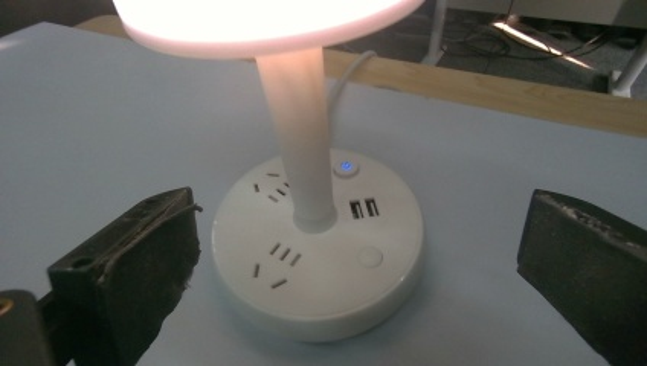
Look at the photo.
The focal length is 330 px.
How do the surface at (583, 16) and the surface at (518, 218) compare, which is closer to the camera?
surface at (518, 218)
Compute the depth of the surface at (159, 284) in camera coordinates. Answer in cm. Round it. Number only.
7
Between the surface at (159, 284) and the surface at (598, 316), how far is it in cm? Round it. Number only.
9
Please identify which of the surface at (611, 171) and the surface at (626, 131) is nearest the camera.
surface at (611, 171)
